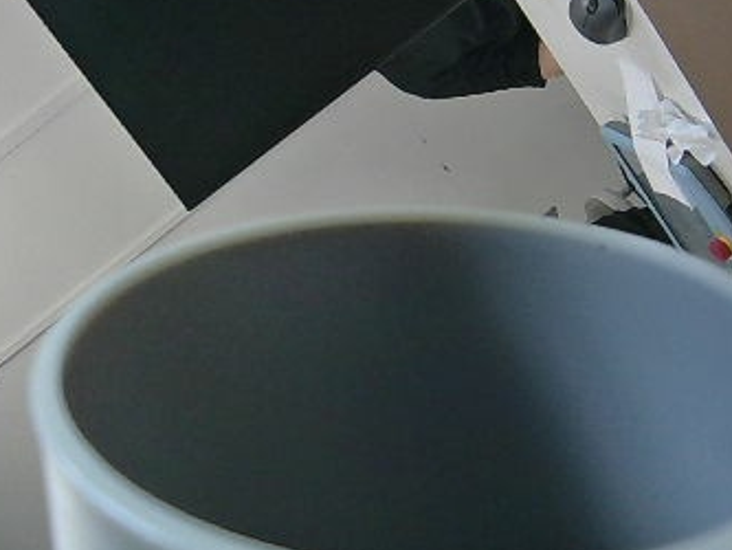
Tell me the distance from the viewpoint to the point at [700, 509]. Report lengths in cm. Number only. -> 13.5
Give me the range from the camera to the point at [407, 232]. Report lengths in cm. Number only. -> 14.2
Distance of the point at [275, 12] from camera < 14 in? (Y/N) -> N
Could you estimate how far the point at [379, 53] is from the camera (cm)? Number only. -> 71.7
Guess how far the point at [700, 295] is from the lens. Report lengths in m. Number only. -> 0.134
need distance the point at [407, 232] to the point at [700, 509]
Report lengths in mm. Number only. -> 52
